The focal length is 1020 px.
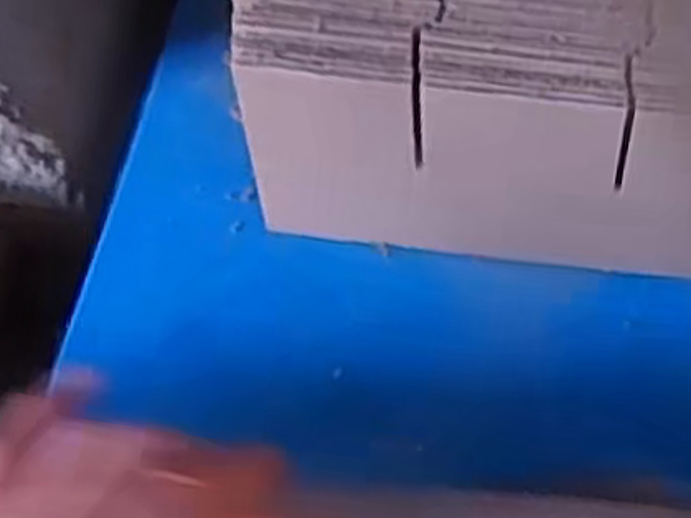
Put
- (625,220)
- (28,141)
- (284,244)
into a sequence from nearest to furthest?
(625,220), (284,244), (28,141)

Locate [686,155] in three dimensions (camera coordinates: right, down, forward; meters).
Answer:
(0.149, -0.046, 0.438)

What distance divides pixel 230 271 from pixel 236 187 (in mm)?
49

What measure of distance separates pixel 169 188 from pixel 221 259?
0.049 meters

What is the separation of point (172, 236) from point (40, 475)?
0.224 metres

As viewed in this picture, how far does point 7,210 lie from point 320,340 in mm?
248

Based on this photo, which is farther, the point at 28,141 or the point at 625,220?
the point at 28,141

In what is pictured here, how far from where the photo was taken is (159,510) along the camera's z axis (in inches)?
11.41

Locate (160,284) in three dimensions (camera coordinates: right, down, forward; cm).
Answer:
(-8.4, 1.4, 50.7)

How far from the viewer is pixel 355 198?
0.492 m

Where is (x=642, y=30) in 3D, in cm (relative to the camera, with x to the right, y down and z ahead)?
(12.5, -9.6, 43.1)

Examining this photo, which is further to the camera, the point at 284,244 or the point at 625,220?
the point at 284,244

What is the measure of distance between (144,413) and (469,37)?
0.715ft

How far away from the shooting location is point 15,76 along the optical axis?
1.839 ft

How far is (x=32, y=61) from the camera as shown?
1.883 ft

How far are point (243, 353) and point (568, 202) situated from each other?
16.6 centimetres

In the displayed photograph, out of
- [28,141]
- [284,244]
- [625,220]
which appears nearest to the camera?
[625,220]

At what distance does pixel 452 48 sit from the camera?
44.4 centimetres

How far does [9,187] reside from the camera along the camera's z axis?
63.3 cm

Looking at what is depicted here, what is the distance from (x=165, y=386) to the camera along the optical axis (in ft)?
1.585

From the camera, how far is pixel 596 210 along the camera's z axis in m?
0.457

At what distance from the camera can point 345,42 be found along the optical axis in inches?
17.75
